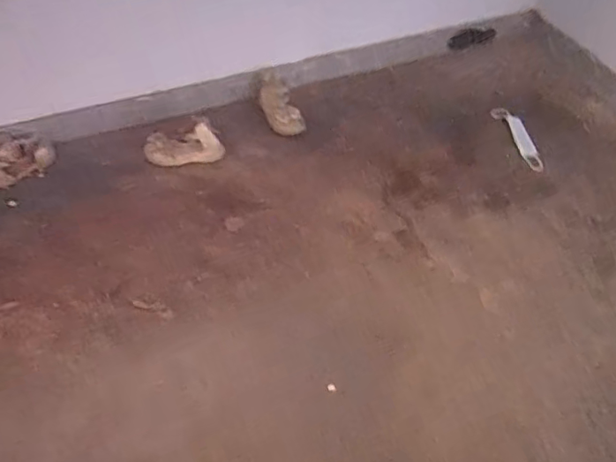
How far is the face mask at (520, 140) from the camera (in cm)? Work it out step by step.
Edge pixels: (496, 108), (542, 171)
Physical size across the line of sight ≈ 22.1 cm
Size in pixels = sqrt((542 - 496)^2 + (171 - 108)^2) = 78 px
Focal length ≈ 510 px
Distance from the camera = focal length * physical size / size in pixels = 510 * 22.1 / 78 = 144.5 cm
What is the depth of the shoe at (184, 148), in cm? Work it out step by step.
Edge pixels: (145, 158), (220, 139)
Physical size across the line of sight ≈ 19.8 cm
Size in pixels = sqrt((220 - 145)^2 + (158 - 139)^2) = 77 px
Distance from the camera = focal length * physical size / size in pixels = 510 * 19.8 / 77 = 131.1 cm
